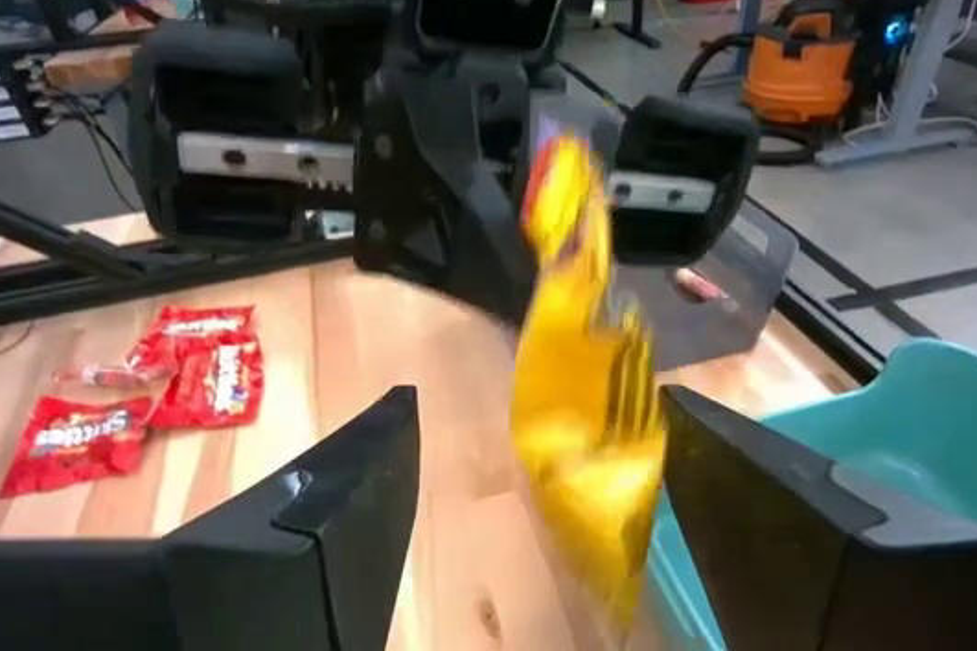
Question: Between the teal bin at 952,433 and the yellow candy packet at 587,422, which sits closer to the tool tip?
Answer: the yellow candy packet

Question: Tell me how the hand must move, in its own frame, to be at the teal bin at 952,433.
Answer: 227 mm right, then 111 mm down, then 173 mm forward

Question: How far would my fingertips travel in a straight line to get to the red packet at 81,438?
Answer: approximately 398 mm

